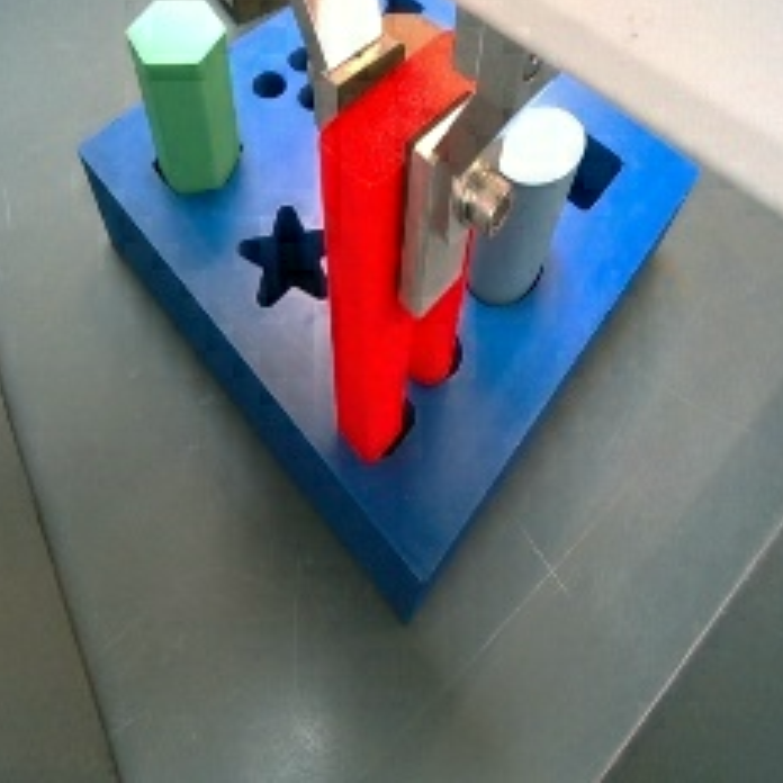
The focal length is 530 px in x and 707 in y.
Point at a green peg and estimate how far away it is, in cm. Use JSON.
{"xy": [177, 45], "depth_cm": 21.7}
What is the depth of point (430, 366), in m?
0.197
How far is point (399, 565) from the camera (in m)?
0.187
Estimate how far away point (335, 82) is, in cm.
12.9
